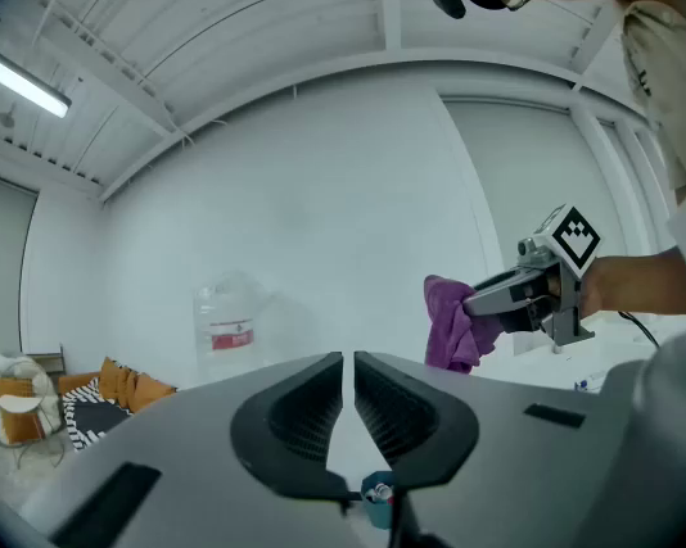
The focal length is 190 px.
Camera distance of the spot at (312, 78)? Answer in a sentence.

The depth of the spot at (312, 78) is 109.6 cm.

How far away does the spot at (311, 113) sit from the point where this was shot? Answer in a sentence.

The spot at (311, 113) is at a depth of 106.8 cm.

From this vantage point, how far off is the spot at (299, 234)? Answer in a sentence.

The spot at (299, 234) sits 98.5 cm from the camera.

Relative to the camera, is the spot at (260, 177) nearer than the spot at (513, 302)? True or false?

false

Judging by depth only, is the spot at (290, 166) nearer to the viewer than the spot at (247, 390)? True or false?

false

